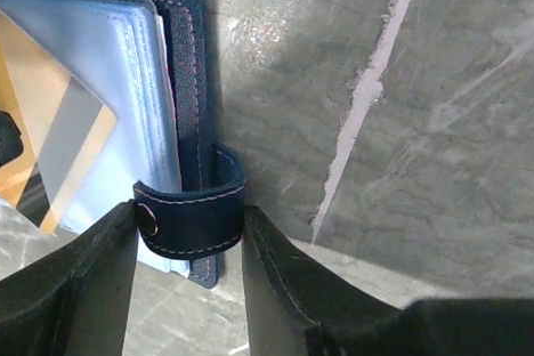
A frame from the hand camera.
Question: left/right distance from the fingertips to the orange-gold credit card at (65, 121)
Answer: 4.0 centimetres to the left

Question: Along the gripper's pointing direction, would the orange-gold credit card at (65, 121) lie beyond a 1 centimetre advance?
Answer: Yes

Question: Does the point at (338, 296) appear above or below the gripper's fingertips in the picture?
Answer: Below

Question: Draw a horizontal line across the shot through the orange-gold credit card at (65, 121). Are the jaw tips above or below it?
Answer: Below

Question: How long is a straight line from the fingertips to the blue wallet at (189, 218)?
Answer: 1.3 centimetres

